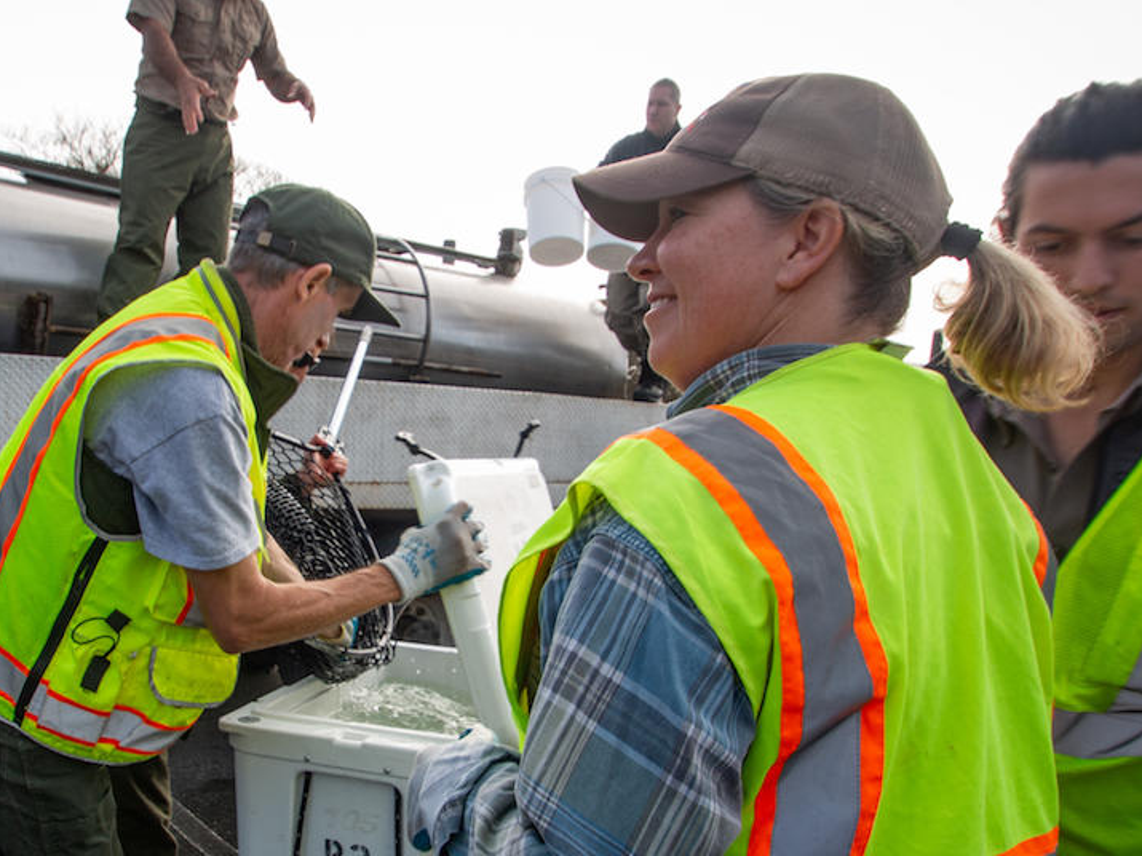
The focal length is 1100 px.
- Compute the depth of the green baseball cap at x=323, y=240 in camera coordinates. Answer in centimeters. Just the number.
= 176.9
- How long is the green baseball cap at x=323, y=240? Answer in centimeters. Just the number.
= 29.6
